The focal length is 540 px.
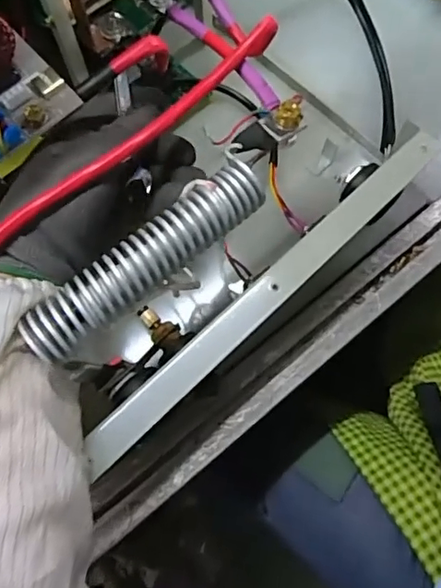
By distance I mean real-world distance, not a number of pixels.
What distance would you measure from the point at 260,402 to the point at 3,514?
205mm

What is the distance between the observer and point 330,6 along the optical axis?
1.621 ft

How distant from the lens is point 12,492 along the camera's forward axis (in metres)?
0.248

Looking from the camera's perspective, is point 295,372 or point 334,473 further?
point 334,473

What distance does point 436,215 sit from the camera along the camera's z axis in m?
0.450

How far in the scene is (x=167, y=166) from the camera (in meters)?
0.334

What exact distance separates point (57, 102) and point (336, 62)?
0.308 meters

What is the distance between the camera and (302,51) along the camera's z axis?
50.2 cm

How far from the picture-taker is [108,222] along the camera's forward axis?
31.4 cm

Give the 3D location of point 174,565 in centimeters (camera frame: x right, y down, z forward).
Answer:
(-6.7, 38.6, 85.1)

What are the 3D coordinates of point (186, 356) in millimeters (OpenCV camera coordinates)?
(-21, 35, 338)

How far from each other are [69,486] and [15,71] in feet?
0.731

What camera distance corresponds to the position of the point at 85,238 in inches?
11.96

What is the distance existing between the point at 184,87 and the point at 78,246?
217 millimetres

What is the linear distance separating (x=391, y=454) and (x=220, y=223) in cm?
34.2

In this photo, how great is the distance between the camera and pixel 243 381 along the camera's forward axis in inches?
16.13

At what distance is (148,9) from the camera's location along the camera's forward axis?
35.3 cm

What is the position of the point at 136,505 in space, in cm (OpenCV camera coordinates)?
(-5.7, 13.8, 38.7)

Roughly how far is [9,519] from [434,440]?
0.410 metres

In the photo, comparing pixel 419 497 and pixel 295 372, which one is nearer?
pixel 295 372
